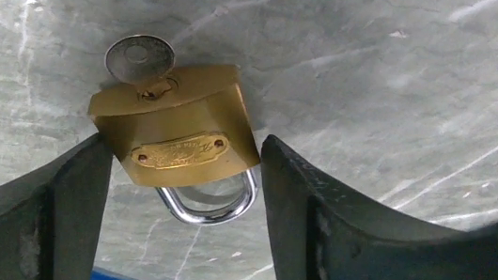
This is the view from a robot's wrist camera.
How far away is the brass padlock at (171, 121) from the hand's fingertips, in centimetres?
2.3 cm away.
